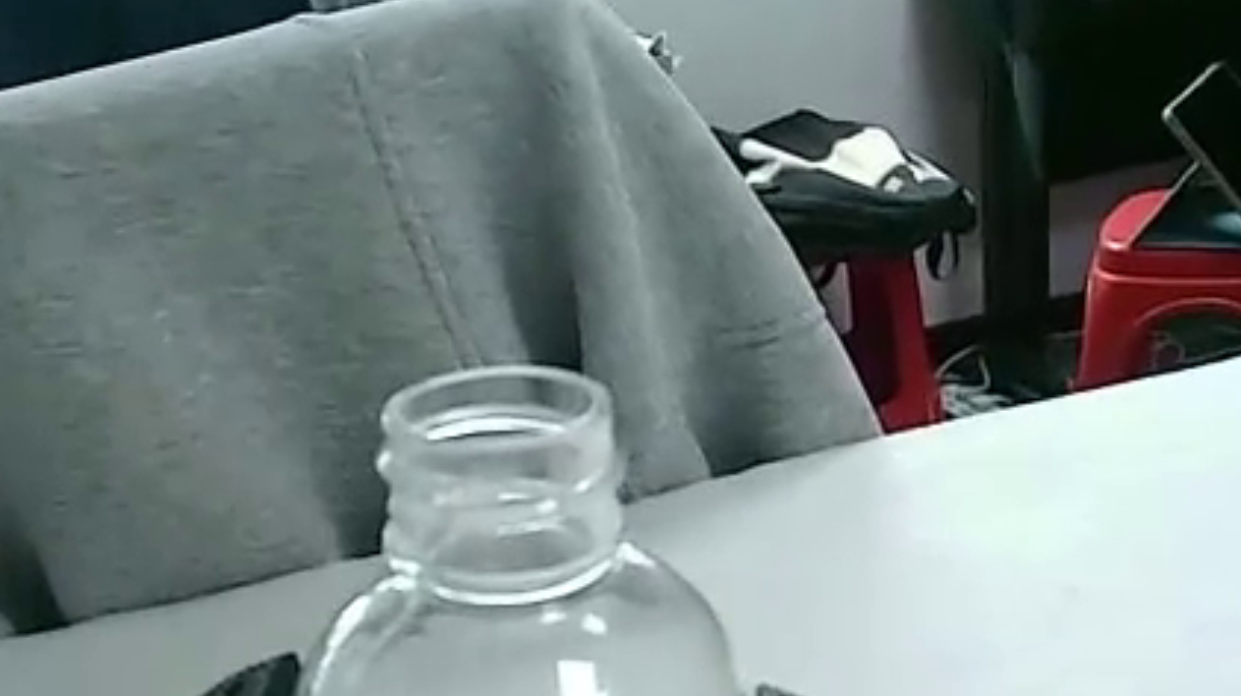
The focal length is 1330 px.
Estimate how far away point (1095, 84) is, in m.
2.115
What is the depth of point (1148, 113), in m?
2.141
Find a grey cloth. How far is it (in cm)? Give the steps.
Position in the image: (116, 311)
Endpoints: (112, 68), (238, 581)
Span in the image = sqrt((238 - 112)^2 + (581 - 68)^2) = 528 px
Physical span: about 19.1 cm
Distance = focal length * physical span / span in the image = 1330 * 19.1 / 528 = 48.1 cm
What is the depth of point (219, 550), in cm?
51.4
